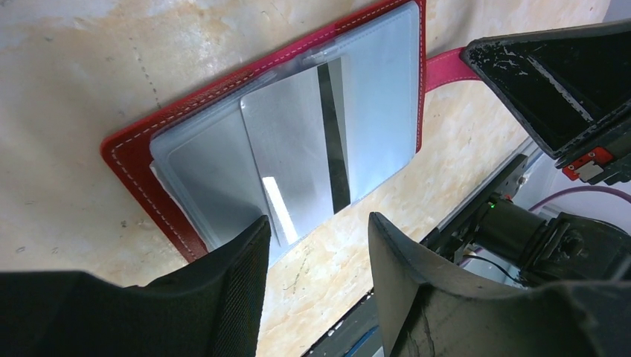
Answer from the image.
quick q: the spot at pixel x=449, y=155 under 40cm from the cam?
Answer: Yes.
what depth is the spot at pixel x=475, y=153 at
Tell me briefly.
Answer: Maybe 31.2cm.
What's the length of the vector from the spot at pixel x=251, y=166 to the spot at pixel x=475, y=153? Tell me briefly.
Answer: I'd say 25.3cm.
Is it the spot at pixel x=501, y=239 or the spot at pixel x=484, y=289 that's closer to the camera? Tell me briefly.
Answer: It's the spot at pixel x=484, y=289.
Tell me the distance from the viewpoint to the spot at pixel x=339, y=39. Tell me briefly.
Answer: Its depth is about 13.7cm.
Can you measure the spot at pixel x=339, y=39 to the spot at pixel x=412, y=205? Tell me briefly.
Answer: Approximately 17.3cm.
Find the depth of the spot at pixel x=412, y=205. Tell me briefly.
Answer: Around 27.2cm.
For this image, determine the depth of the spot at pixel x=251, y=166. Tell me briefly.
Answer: Around 13.3cm.
